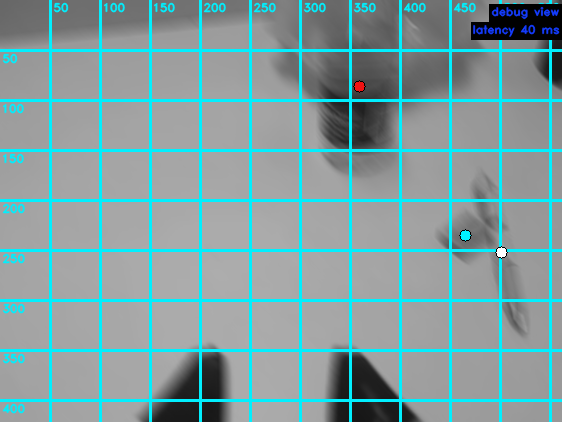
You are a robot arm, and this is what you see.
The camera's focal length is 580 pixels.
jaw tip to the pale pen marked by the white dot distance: 35.7 cm.
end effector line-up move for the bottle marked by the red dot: 6.8 cm right, then 2.1 cm up.
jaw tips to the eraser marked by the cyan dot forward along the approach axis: 30.7 cm.
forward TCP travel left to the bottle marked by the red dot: 35.4 cm.
